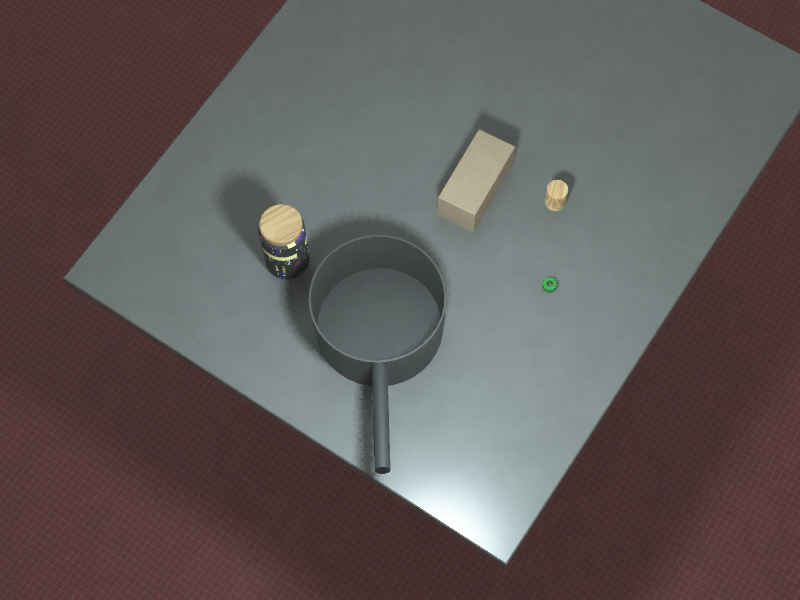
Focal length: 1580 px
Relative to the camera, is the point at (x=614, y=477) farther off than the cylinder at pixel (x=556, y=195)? Yes.
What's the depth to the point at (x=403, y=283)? Approx. 2.41 m.
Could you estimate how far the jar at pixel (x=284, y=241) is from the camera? Approx. 2.30 m.
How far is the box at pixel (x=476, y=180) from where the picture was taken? Approx. 2.41 m.
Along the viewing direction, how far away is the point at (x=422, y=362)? Approx. 2.33 m.
